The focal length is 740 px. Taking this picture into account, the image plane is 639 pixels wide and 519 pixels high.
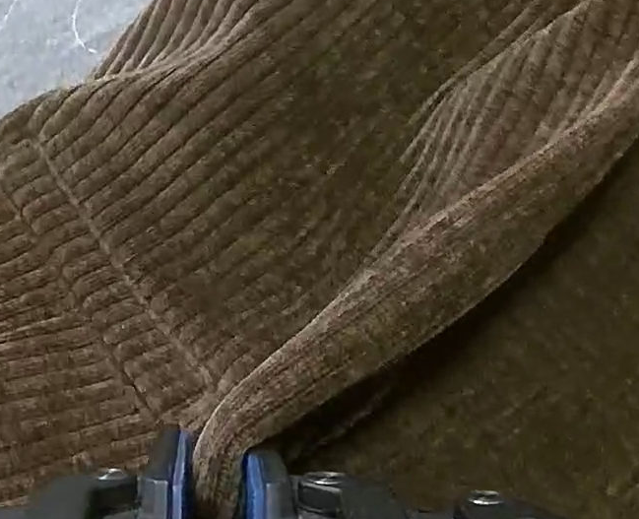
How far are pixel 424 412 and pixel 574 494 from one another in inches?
1.76

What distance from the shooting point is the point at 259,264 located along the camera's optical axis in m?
0.167

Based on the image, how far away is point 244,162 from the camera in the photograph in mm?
169

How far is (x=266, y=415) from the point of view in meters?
0.139

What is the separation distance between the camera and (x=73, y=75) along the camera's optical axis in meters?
0.252

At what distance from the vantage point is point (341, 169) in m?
0.174

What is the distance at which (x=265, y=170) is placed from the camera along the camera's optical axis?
0.558 ft

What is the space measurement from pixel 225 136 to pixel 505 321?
0.079 m

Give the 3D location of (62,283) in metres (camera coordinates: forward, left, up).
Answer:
(0.162, 0.059, -0.005)

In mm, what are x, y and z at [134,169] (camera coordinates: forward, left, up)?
(167, 43, 21)

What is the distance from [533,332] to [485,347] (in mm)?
13

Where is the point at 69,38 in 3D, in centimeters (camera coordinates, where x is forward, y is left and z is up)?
(25.9, 9.3, 8.4)

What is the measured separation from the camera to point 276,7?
0.570 ft

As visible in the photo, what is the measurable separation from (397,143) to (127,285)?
73 mm

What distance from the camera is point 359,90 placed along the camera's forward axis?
0.177m

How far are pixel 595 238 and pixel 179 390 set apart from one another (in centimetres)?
11.0

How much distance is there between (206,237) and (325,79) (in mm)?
48

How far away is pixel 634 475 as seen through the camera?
0.169 meters
